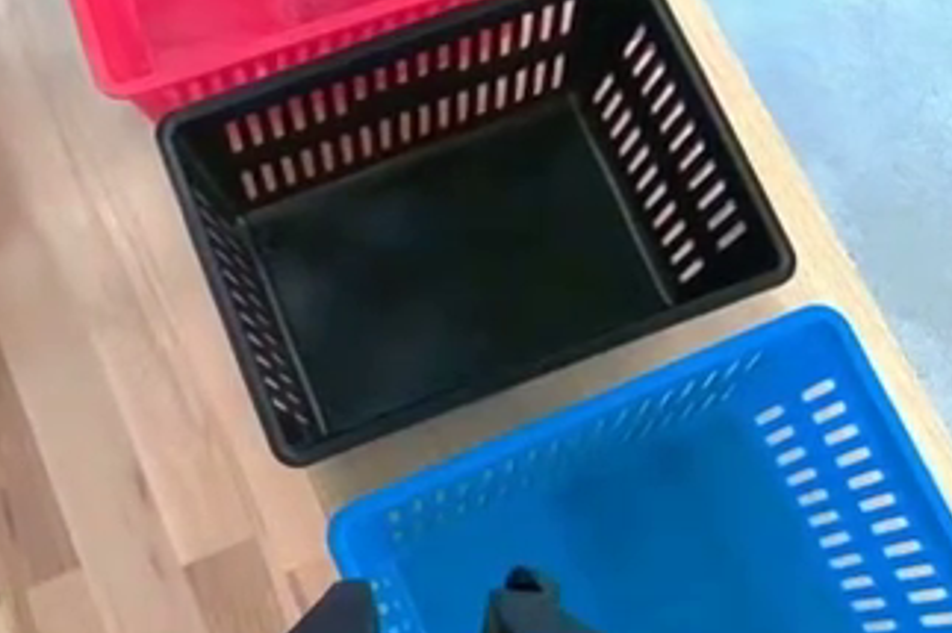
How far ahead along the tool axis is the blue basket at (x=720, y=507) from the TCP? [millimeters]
186
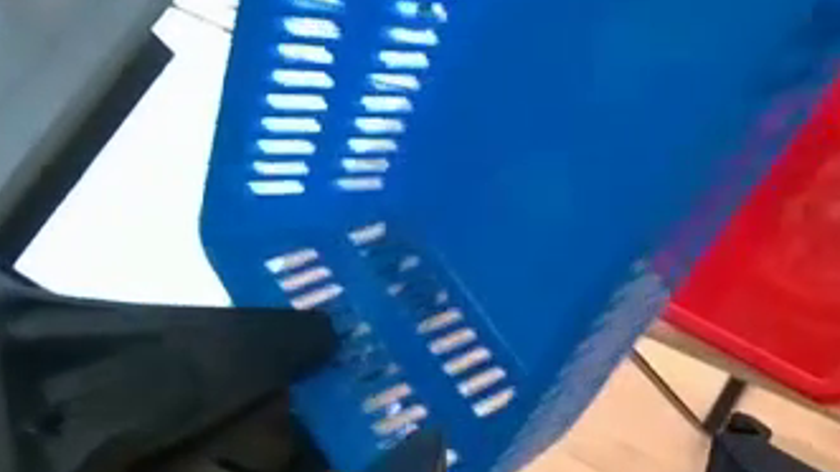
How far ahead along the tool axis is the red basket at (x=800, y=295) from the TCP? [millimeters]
208
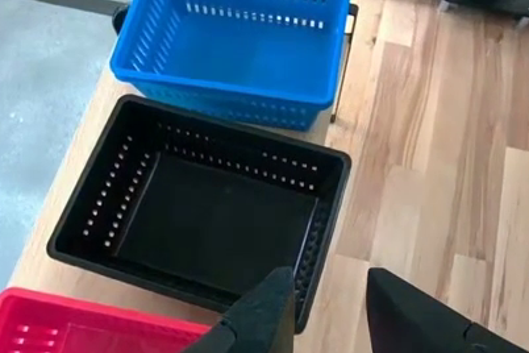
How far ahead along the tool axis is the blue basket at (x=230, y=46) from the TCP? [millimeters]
281
